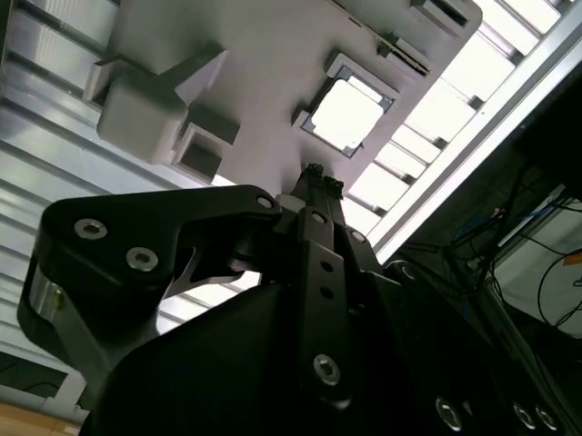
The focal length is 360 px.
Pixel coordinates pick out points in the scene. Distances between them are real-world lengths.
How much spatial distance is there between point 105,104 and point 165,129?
2.4cm

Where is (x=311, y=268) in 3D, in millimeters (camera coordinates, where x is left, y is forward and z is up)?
(-5, 88, -13)

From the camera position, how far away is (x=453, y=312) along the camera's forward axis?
10.5 cm

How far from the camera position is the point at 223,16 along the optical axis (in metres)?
0.248

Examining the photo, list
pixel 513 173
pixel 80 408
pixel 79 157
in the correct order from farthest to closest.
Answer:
pixel 513 173 → pixel 80 408 → pixel 79 157

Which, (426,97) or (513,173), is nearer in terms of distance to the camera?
(426,97)

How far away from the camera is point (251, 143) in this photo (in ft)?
0.972

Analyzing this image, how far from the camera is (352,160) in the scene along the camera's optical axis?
0.302m

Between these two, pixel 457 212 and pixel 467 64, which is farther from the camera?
pixel 457 212

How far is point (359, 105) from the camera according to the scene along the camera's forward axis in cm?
26.4

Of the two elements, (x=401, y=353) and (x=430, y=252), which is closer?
(x=401, y=353)

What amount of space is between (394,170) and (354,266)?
0.225 metres

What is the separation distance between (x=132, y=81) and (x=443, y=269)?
1.359m

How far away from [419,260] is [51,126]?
126.0cm

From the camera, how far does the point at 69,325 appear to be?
2.77 inches

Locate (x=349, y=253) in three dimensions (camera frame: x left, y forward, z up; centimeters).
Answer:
(-1.9, 11.6, -1.2)

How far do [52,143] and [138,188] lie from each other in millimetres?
78

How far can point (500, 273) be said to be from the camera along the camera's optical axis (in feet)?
4.204

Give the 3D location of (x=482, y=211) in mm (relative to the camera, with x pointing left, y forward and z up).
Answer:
(-701, 1302, 19)

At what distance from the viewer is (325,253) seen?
0.098 metres

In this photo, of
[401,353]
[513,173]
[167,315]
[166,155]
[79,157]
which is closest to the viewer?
[401,353]

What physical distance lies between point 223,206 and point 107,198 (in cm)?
3.0

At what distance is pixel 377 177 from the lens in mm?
319
